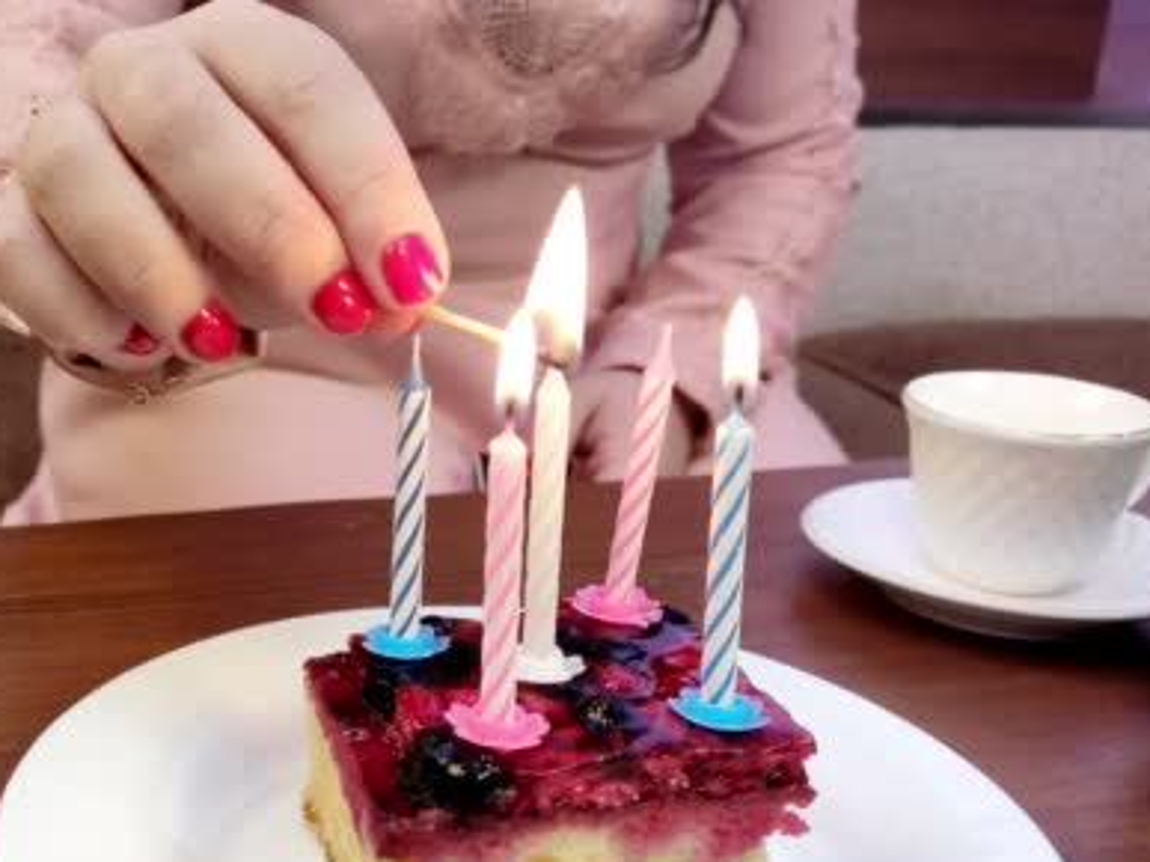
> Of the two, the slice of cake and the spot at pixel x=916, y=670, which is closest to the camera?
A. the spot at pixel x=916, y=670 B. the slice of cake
B
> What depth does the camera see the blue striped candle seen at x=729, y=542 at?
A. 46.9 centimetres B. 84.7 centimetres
A
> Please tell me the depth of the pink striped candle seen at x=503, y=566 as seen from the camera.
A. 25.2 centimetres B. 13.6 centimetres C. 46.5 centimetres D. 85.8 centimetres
C
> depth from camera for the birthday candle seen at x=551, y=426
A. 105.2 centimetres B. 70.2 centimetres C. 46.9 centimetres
C
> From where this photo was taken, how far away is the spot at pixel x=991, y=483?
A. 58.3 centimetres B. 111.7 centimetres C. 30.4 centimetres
A
